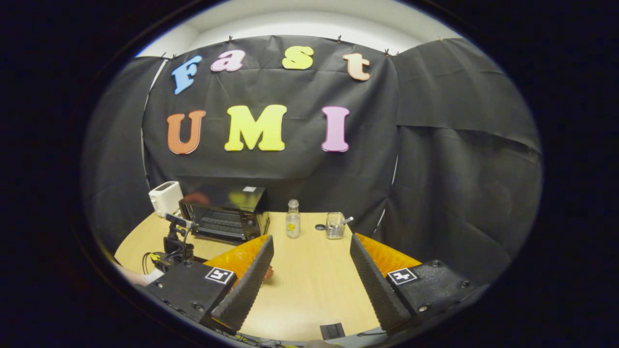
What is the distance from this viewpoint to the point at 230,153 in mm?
827

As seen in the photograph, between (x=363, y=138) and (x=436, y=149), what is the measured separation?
454mm

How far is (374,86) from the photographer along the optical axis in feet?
2.524

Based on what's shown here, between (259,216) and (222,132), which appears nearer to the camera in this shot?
(259,216)

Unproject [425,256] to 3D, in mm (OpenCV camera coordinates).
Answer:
(612, 476, 545)

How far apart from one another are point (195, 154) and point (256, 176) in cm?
44.7

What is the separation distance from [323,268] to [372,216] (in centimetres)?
71.8

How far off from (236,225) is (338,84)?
3.370 ft

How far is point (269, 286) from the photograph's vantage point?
0.355m

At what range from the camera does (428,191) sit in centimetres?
62.6

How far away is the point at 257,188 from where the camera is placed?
675mm

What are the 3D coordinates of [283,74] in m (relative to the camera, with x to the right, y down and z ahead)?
(-0.165, -0.721, 0.737)

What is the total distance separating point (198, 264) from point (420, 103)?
102.6 cm

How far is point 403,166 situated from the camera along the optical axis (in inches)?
33.17

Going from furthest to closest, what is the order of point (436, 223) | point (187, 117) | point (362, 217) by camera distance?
point (362, 217) > point (187, 117) > point (436, 223)

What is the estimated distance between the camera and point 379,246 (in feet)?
0.357

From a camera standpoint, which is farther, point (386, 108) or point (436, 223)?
point (386, 108)

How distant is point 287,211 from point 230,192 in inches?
17.50

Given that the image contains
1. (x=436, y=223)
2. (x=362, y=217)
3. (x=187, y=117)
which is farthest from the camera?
(x=362, y=217)

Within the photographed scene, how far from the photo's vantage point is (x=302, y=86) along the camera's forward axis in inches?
30.60

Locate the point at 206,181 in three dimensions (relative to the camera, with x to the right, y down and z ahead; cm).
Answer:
(-65.8, 2.9, 82.8)

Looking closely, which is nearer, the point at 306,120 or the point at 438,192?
the point at 438,192

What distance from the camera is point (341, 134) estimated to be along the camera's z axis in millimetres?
869
